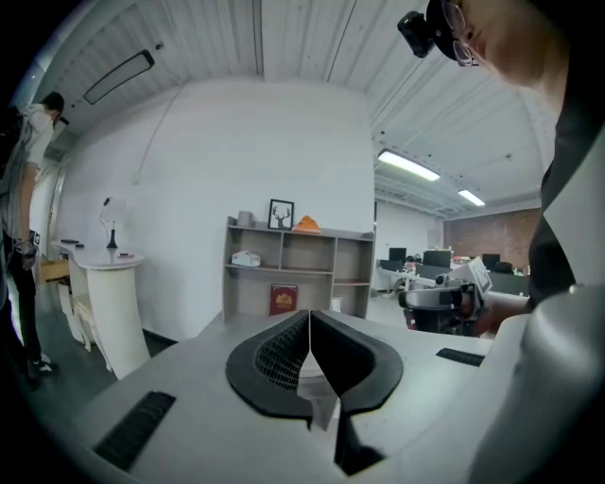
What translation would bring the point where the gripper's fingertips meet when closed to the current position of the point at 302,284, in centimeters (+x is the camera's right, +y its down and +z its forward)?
(-3.8, 22.2, 80.1)

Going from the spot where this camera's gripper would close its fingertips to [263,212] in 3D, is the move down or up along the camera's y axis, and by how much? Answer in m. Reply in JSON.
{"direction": "up", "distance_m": 0.245}

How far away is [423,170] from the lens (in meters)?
1.70

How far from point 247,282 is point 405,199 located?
15.444 feet

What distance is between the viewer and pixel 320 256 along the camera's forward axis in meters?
0.94

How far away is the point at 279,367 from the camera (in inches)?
2.70

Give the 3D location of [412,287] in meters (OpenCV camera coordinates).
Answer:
(2.238, 0.973, 2.552)

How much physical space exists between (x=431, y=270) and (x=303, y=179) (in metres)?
2.81

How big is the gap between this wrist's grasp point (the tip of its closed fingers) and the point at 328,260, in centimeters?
81.9

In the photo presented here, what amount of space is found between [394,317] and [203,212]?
329.5 cm

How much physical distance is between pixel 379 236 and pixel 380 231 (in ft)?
0.56

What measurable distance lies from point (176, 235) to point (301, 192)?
91.7cm

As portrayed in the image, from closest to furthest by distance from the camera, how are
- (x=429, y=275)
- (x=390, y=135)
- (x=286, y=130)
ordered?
(x=286, y=130) → (x=390, y=135) → (x=429, y=275)

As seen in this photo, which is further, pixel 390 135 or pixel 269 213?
pixel 390 135

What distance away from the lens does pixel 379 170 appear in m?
2.56

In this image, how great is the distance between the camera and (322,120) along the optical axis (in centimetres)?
98.7

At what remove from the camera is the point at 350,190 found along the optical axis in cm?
99.1

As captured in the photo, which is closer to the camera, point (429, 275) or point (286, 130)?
point (286, 130)

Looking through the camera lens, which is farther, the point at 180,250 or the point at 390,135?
the point at 390,135

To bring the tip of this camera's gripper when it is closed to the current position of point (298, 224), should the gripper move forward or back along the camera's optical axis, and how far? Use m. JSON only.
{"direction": "forward", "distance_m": 0.664}

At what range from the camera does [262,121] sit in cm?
90.9

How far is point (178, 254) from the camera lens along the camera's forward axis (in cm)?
78.1

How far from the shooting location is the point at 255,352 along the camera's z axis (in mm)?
56

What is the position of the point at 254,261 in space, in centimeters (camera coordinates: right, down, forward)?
(-28.6, 10.8, 76.0)

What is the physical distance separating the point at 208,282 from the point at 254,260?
0.39 meters

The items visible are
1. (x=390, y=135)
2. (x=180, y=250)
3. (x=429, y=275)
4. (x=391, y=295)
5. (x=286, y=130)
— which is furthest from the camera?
(x=391, y=295)

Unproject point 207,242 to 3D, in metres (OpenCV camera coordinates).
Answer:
(-0.642, 0.004, 0.821)
